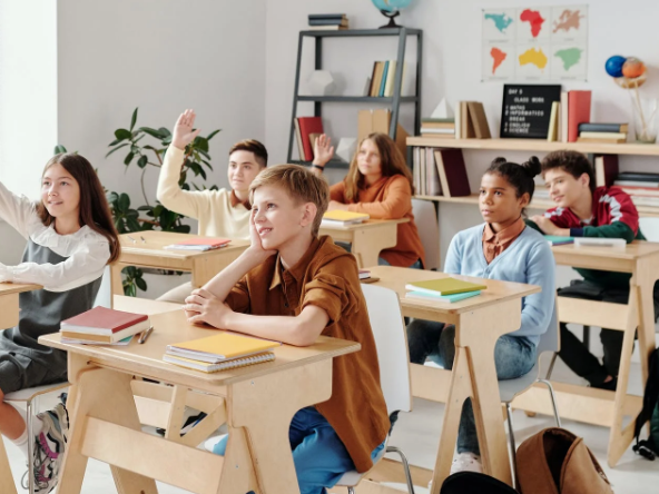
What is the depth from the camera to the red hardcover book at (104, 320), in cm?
206.8
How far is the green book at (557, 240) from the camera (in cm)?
348.2
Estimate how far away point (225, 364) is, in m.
1.853
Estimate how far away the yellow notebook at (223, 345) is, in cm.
188.6
